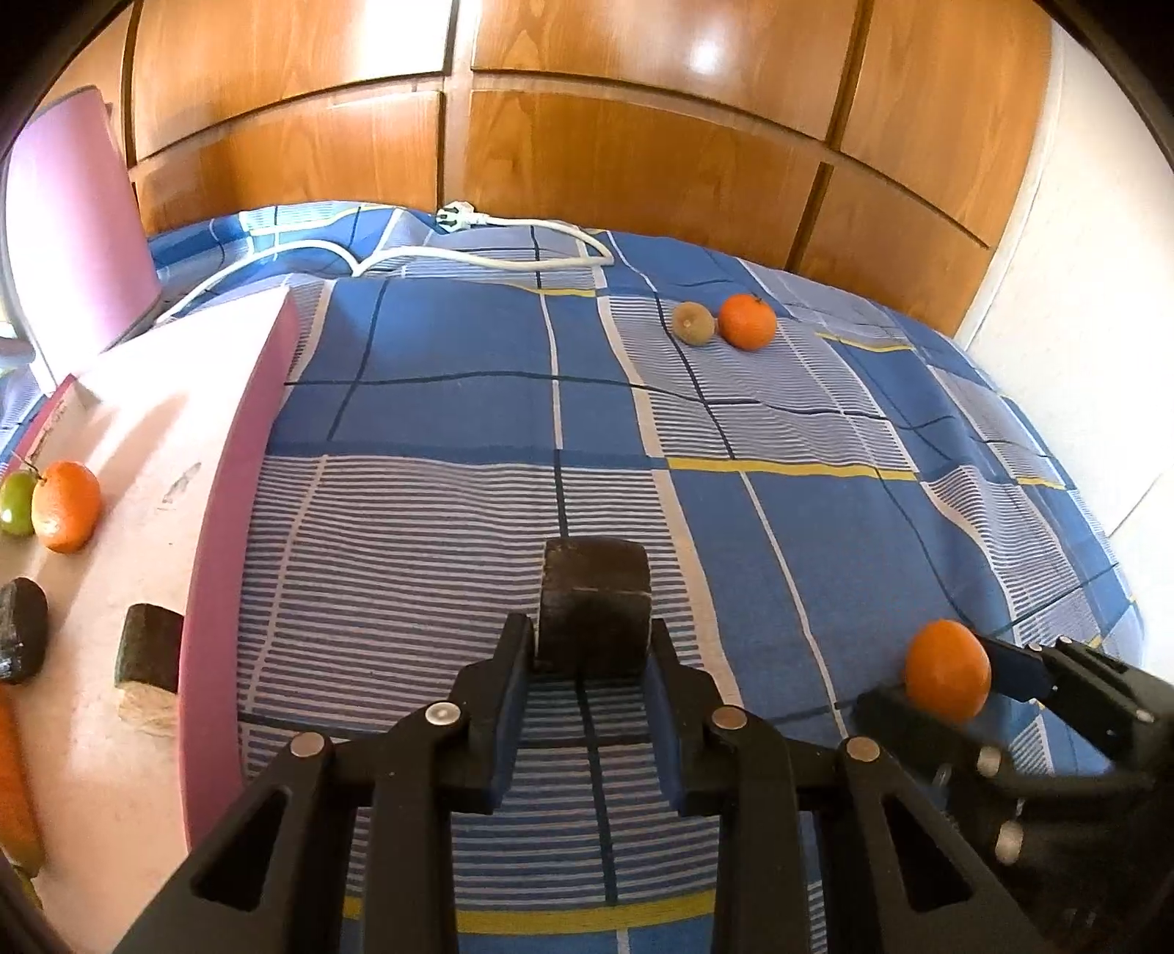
Query: If the photo were flipped horizontally, which side would the pink tray located at [243, 470] be on, right or left?
Result: right
Query: Assuming they are the same real size, which would fill more of this camera's frame, the kiwi or the dark chunk?
Result: the dark chunk
Query: Which side of the photo, top or bottom, should a crop start from so that the dark chunk disappears before the kiwi?
Result: bottom
Query: First claim: the dark chunk is nearer the camera than the kiwi. Second claim: the kiwi is nearer the camera than the dark chunk. Which is true, the first claim or the second claim?
Result: the first claim
